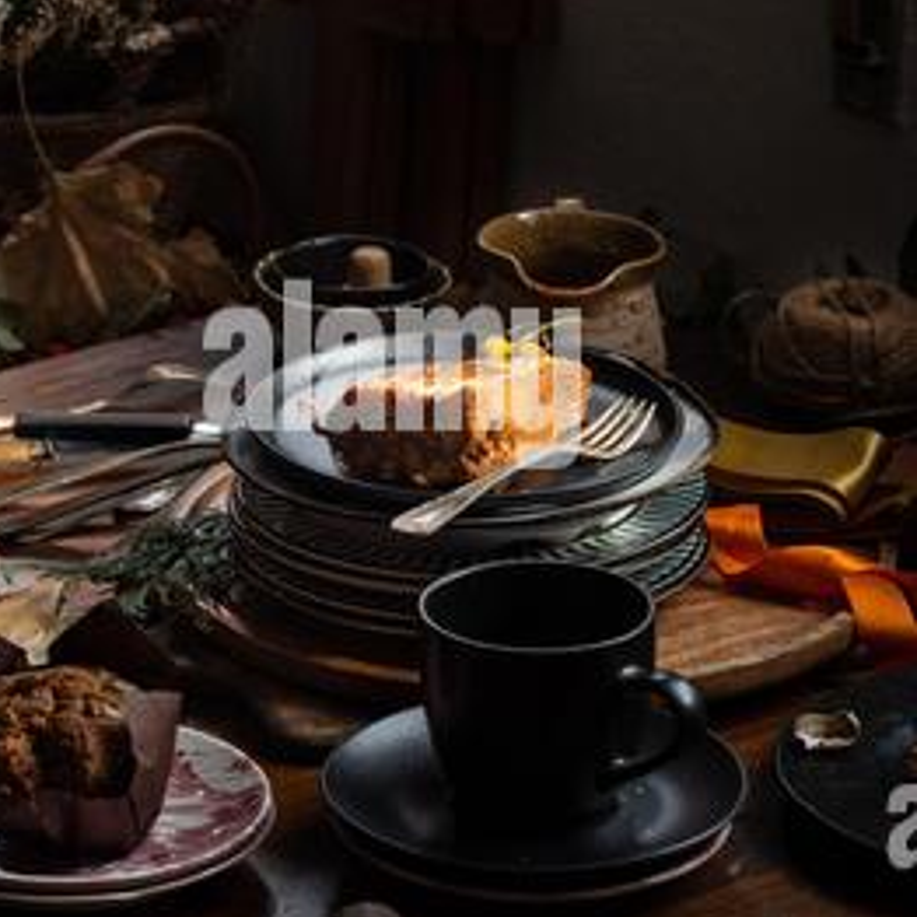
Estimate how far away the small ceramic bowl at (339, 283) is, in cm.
186.4
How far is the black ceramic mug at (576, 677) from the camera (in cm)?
143.9
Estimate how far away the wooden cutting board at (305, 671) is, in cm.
158.8
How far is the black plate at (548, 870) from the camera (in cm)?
142.2
